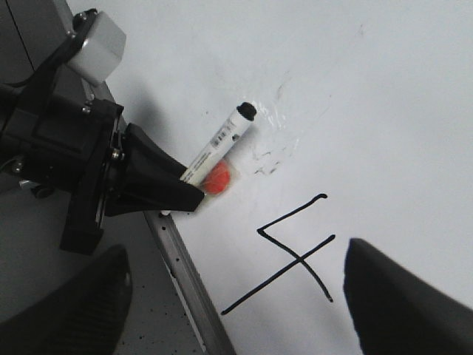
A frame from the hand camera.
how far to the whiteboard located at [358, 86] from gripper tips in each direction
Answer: 85 millimeters right, then 36 millimeters up, then 159 millimeters forward
